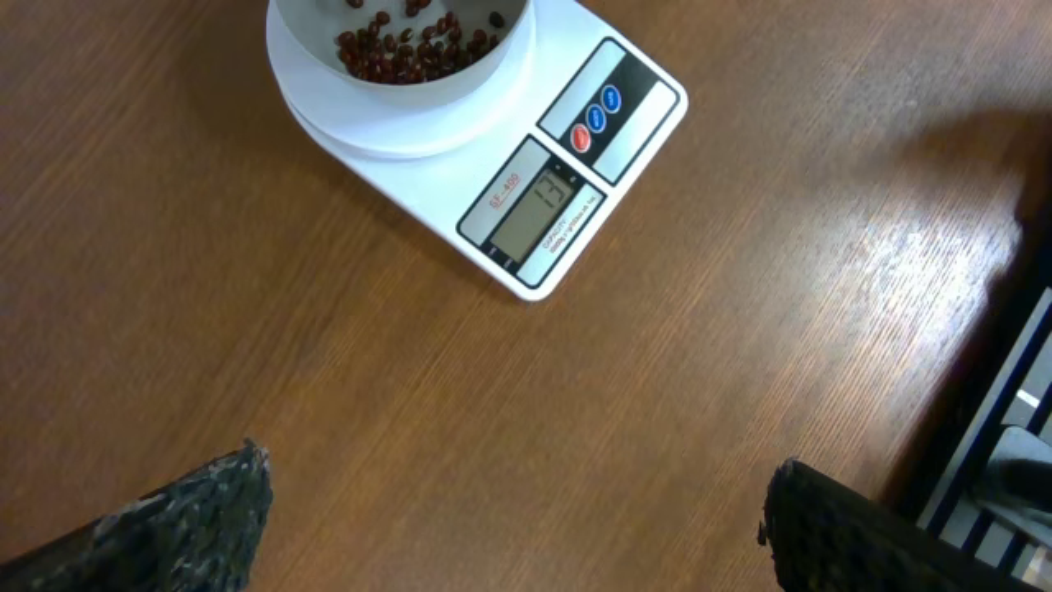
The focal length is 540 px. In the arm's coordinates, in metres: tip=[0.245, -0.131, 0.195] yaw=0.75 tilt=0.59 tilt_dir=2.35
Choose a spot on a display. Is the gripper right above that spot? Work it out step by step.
Display: pixel (530, 211)
Going straight down, the gripper lands at: (531, 405)
Error right in the image ≈ -0.002 m
Error up in the image ≈ 0.106 m
Image right, in the arm's axes = (cos(yaw), sin(yaw)) = (cos(0.75), sin(0.75)) = (0.732, 0.682)
Image up, in the arm's axes = (-sin(yaw), cos(yaw)) = (-0.682, 0.732)
Move = error right · image right + error up · image up = -0.002 · (0.732, 0.682) + 0.106 · (-0.682, 0.732) = (-0.074, 0.076) m
Goal = tip + move = (0.245, -0.131) + (-0.074, 0.076) = (0.171, -0.055) m
Length of the move = √((-0.074)² + 0.076²) = 0.106 m
Lined up (within 0.02 m)? 0.106 ≥ 0.02, so no
